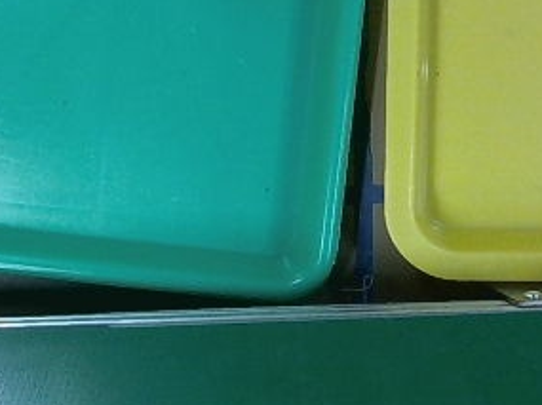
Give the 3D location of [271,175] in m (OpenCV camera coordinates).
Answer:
(0.000, -0.014, 0.465)

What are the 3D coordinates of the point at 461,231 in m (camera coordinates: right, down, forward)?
(0.098, 0.015, 0.461)

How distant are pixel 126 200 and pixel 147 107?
1.98 inches

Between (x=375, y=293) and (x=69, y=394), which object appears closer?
(x=69, y=394)

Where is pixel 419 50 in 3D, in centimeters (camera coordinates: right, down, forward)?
(7.3, -7.5, 44.0)

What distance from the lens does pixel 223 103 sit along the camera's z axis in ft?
1.517

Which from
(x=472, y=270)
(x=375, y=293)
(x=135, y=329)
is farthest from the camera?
(x=375, y=293)

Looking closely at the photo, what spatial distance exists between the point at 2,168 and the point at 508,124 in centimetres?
26.5

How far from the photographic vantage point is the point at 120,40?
1.509 ft

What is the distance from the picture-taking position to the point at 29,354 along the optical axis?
40.3 cm

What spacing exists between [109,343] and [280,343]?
0.257 feet

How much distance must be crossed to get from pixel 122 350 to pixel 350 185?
148mm

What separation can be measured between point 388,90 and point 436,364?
13.3 centimetres

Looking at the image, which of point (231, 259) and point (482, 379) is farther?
point (231, 259)

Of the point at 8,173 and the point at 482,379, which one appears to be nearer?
the point at 482,379

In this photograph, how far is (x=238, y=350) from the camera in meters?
0.402

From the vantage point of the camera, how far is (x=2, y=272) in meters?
0.446

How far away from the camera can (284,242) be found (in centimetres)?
46.3

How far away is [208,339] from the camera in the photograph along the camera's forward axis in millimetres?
402

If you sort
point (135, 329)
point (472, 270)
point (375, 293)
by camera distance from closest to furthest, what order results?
point (135, 329)
point (472, 270)
point (375, 293)

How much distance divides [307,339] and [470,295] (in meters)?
0.112

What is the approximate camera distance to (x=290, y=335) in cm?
40.2

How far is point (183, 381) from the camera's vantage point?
0.403 meters
